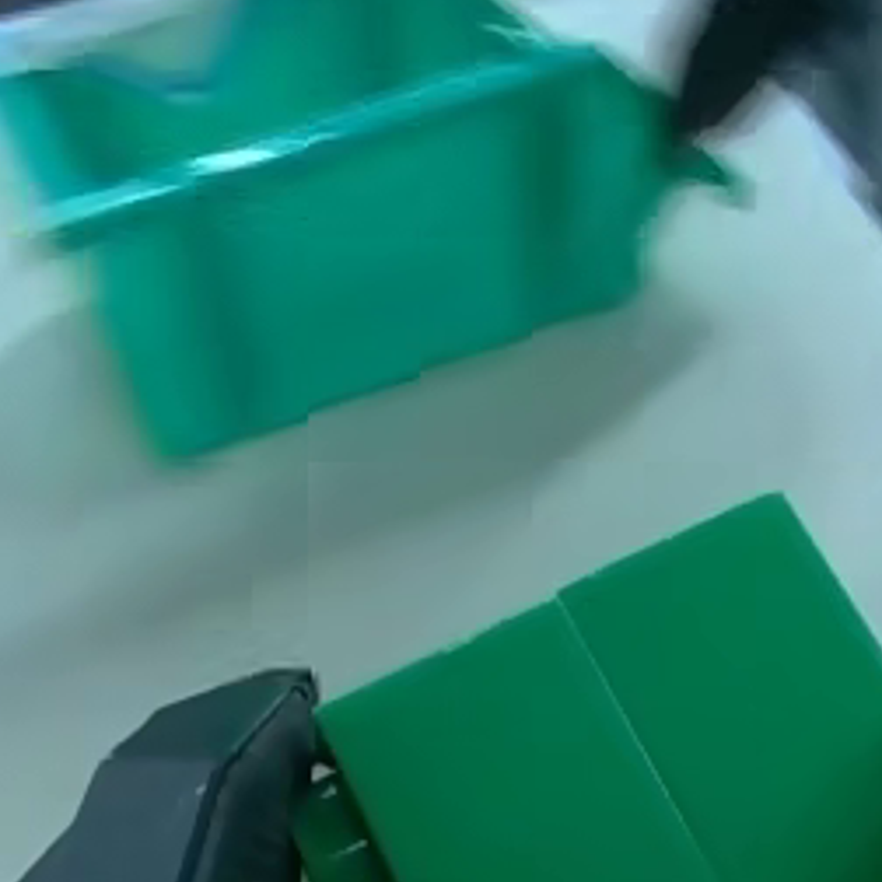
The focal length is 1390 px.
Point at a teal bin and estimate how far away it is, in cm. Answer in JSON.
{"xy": [327, 176], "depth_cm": 32.0}
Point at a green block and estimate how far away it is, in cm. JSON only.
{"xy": [642, 806], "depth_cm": 9.6}
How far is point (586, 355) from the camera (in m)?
0.388
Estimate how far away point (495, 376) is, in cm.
38.5
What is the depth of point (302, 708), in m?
0.099
